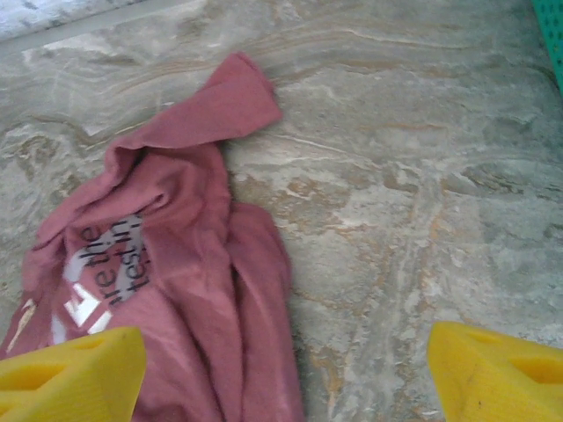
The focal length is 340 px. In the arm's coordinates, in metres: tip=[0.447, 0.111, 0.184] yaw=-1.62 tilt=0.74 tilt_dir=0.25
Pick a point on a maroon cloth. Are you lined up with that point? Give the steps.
Maroon cloth: at (149, 248)
Going straight down, the gripper lands at: (345, 317)
Offset right in the image ≈ -0.128 m
Offset up in the image ≈ 0.050 m
Image right, in the arm's axes = (cos(yaw), sin(yaw)) = (cos(-1.62), sin(-1.62)) = (-0.049, -0.999)
Image up, in the arm's axes = (-sin(yaw), cos(yaw)) = (0.999, -0.049)
Move = offset right × image right + offset up × image up = -0.128 × (-0.049, -0.999) + 0.050 × (0.999, -0.049) = (0.056, 0.125) m
Goal = tip + move = (0.447, 0.111) + (0.056, 0.125) = (0.503, 0.236) m
Distance to move = √(0.056² + 0.125²) = 0.137 m
Lined up (within 0.02 m)? 0.137 ≥ 0.02, so no
